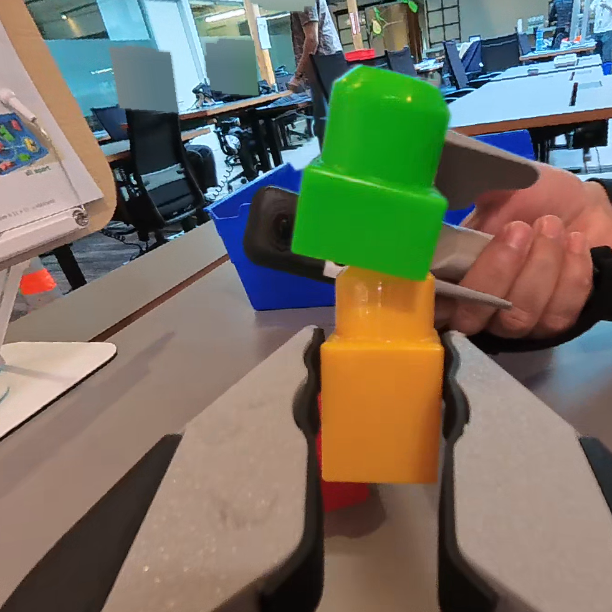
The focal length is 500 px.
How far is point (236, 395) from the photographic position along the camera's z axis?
0.106m

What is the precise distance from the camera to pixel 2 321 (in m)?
0.483

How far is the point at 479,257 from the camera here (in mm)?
230

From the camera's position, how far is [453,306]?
0.781 ft

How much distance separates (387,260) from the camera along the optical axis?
0.363ft

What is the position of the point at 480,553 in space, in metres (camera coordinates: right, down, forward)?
(0.025, 0.035, 0.064)

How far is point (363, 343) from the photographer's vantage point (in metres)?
0.122

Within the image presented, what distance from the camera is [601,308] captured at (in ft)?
0.764

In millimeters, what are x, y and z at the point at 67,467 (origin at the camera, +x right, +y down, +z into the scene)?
(-146, 106, 334)

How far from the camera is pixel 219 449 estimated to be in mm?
91

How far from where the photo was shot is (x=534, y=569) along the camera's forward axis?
0.199 ft
